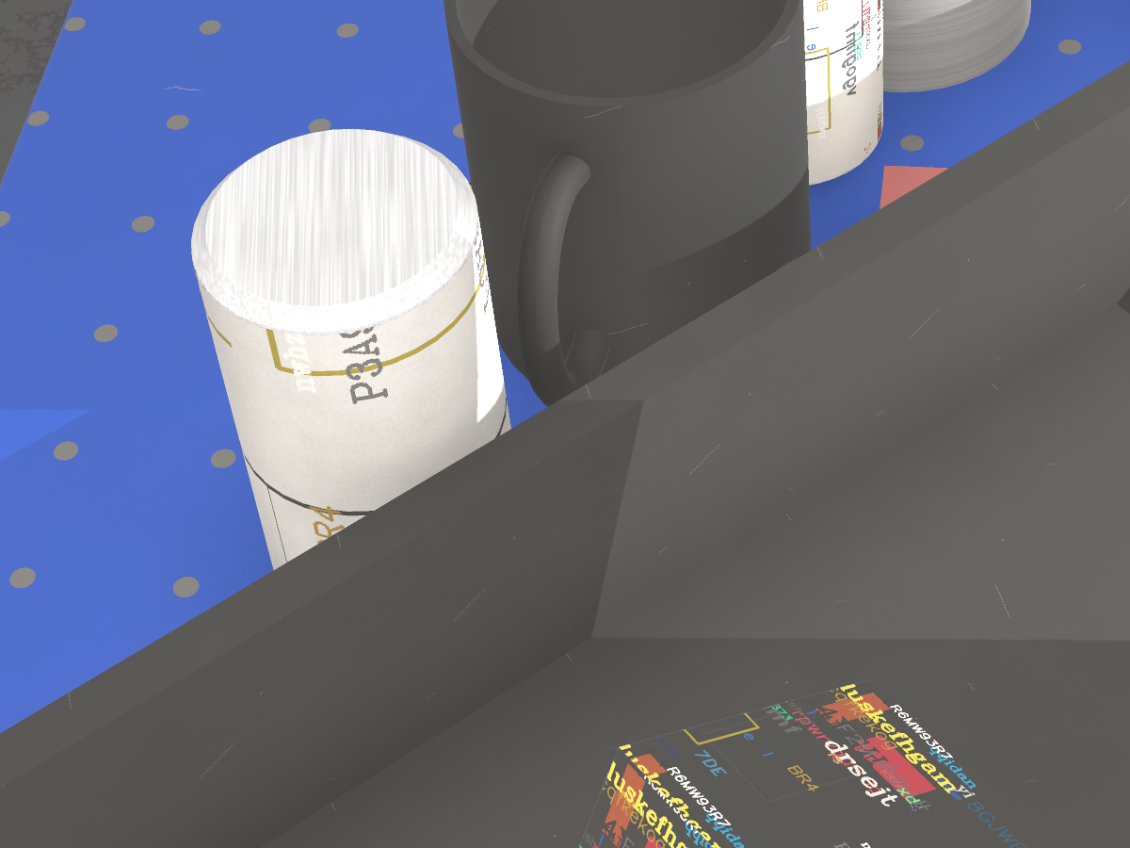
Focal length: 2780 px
Tell me the distance from the viewpoint to the spot at pixel [361, 61]. Measure in millimetres. A rough figure will do.
About 856 millimeters from the camera.
Checking: how far is the spot at pixel [249, 823] from my camera right now in millimetres? A rough figure will do.
Approximately 653 millimeters.
Tell me how far into the scene the mug at [627, 168] sits, measured from the camera. Measure in millimetres. A rough figure will do.
It's about 680 millimeters away.
How far back from the lens is the can at [348, 325] in millimetres? A rough figure will do.
About 613 millimeters from the camera.
